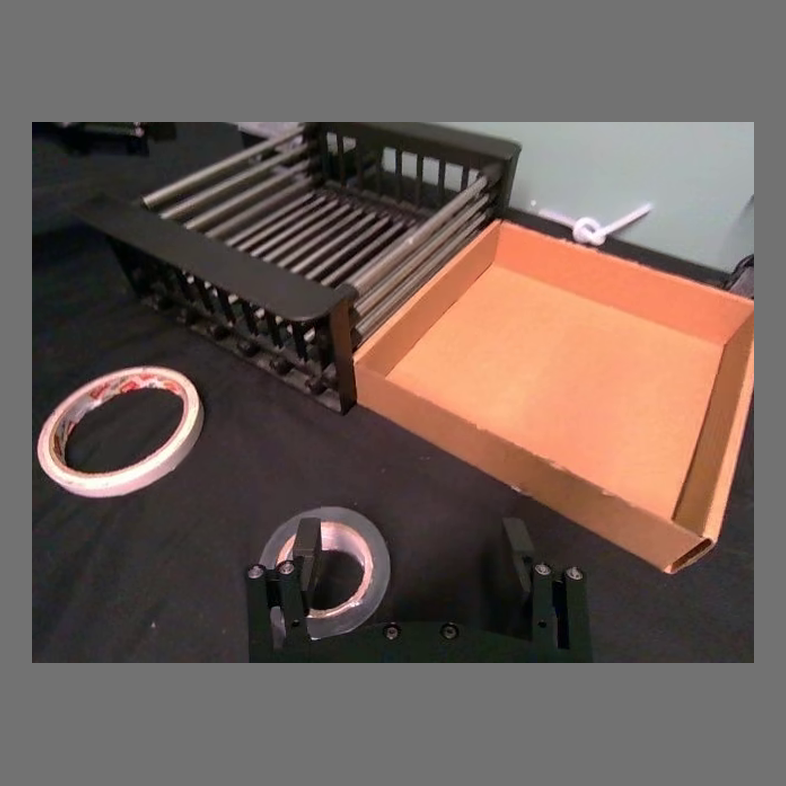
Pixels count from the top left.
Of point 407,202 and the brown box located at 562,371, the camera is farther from point 407,202.
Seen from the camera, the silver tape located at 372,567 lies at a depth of 7.9 inches.
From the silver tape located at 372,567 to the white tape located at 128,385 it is 8.4 inches.
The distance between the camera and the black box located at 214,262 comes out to 9.8 inches.
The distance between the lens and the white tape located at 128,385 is 11.7 inches.
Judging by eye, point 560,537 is 9.1 inches from the camera.
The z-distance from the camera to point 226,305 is 11.6 inches.
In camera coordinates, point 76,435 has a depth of 10.8 inches.
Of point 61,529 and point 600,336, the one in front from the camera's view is point 61,529.
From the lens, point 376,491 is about 9.9 inches away.
